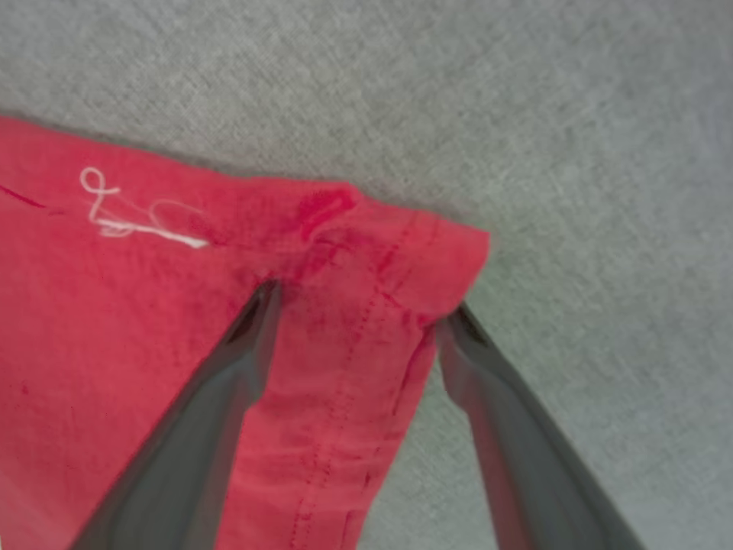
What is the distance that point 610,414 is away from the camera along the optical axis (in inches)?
4.98

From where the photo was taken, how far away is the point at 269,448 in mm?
118

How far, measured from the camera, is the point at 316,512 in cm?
13.3

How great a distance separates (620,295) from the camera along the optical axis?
0.11m

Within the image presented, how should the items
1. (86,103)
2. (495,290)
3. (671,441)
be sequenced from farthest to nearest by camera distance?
(671,441) > (495,290) > (86,103)

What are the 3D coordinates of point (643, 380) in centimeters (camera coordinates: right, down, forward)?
(8.8, 3.3, 12.1)

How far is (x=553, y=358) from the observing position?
0.12m

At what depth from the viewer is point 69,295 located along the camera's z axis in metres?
0.10

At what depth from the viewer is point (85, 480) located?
123 mm

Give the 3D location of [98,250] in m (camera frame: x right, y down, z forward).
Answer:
(-0.070, -0.007, 0.094)

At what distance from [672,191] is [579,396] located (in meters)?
0.07

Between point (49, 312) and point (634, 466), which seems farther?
point (634, 466)

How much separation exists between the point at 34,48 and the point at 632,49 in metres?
0.13

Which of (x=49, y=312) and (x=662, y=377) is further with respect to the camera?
(x=662, y=377)

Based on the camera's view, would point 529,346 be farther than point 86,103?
Yes

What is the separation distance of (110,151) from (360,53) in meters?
0.06

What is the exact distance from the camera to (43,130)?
82 mm

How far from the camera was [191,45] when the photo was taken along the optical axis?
0.08 metres

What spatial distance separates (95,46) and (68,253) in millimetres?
51

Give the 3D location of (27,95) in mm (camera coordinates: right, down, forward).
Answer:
(-78, -41, 79)

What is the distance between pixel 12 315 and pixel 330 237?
9.5cm

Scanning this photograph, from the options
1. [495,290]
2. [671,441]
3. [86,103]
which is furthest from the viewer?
[671,441]

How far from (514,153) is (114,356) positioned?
0.12 m
